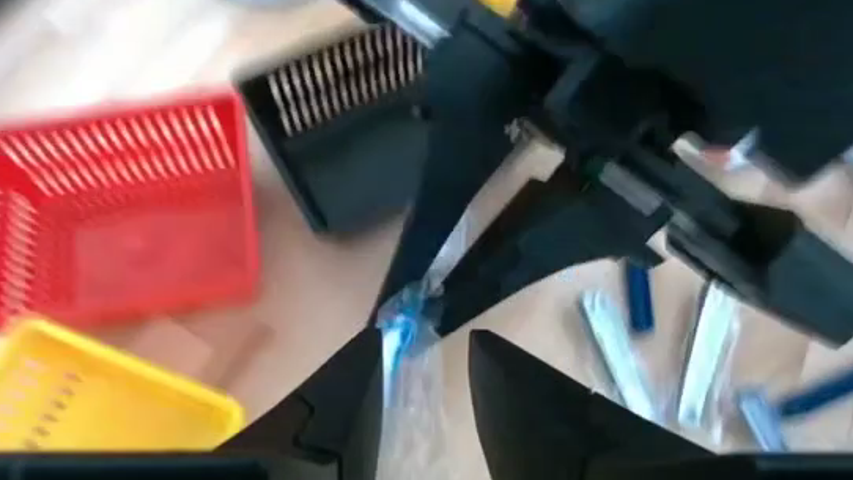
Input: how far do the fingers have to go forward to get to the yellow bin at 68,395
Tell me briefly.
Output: Roughly 12.2 centimetres ahead of the tips.
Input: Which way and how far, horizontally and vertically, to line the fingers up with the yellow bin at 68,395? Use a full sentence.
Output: Move 17.0 centimetres to the left and 9.4 centimetres down to align with the yellow bin at 68,395.
